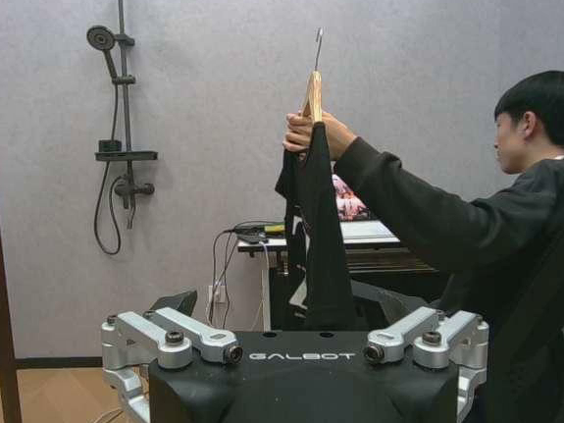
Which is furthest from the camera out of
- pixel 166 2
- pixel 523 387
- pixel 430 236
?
pixel 166 2

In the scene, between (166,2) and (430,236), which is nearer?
(430,236)

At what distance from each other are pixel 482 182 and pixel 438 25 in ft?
2.589

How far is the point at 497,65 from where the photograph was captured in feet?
6.113

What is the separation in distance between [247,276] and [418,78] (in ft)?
4.214

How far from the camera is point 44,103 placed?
184.8cm

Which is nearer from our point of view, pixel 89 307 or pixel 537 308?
pixel 537 308

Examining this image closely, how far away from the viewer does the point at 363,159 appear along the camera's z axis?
2.194ft

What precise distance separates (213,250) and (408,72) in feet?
4.260

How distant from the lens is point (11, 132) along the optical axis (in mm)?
1859

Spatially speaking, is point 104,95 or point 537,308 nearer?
point 537,308

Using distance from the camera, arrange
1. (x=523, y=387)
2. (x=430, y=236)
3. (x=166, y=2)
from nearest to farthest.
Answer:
1. (x=430, y=236)
2. (x=523, y=387)
3. (x=166, y=2)

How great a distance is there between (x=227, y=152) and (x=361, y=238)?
0.818 metres

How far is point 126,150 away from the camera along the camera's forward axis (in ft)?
6.065

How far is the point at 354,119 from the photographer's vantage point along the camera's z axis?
1877 mm

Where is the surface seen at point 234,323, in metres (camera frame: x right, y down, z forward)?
(-0.241, 0.573, 1.965)

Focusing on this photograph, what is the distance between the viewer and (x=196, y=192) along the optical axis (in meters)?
1.908

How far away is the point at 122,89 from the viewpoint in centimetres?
184.0

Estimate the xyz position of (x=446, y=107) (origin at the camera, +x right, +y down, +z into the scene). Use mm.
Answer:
(802, -507, 1882)

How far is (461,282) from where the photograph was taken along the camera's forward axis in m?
0.863

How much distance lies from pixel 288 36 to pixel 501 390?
1648 millimetres

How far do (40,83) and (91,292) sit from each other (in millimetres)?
1077

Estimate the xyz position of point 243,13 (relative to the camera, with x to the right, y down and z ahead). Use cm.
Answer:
(-18.3, -95.1, 182.0)
